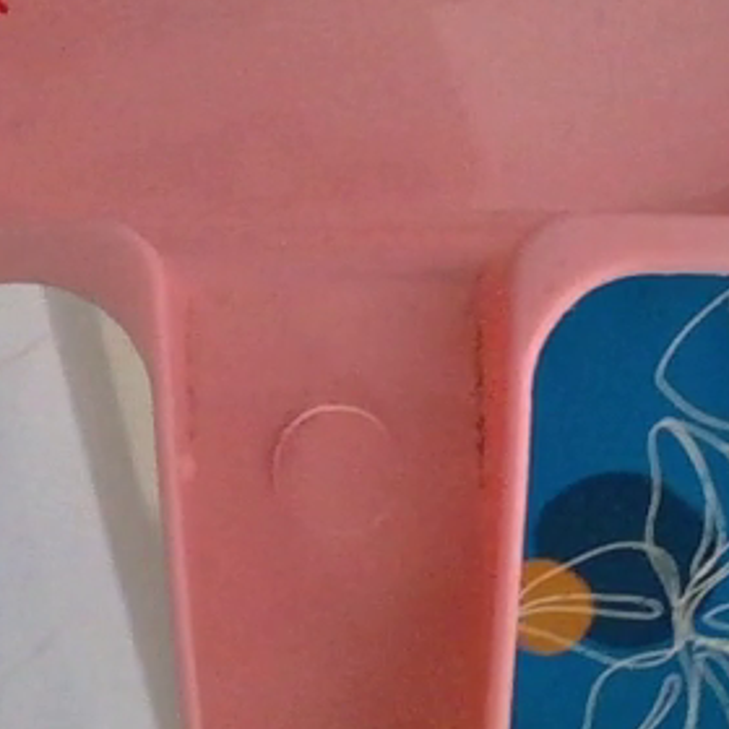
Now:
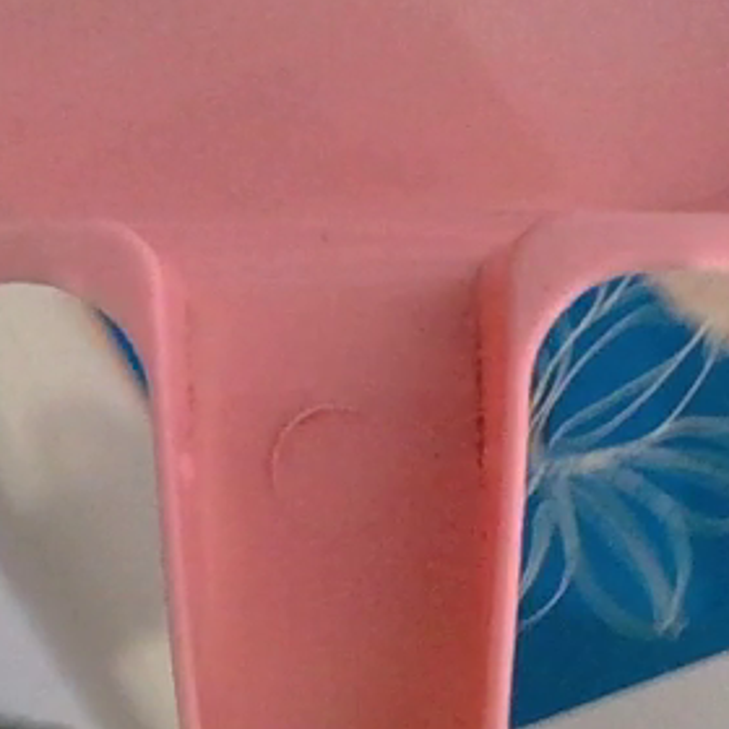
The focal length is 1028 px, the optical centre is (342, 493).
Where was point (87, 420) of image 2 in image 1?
hidden
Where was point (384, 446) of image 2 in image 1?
moved
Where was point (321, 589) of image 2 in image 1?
moved
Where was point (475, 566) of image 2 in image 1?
on the gripper
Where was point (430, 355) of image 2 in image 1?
moved
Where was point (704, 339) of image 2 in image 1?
out of view
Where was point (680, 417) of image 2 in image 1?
out of view
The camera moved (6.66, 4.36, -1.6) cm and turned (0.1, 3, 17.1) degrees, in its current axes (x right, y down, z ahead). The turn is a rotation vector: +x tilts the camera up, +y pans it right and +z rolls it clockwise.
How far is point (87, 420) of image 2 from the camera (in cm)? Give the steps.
In image 1: hidden, so can't triangulate
Estimated depth ~ 70.6 cm
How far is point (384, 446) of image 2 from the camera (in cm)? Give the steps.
In image 1: it moved, so can't triangulate
Estimated depth ~ 7.3 cm
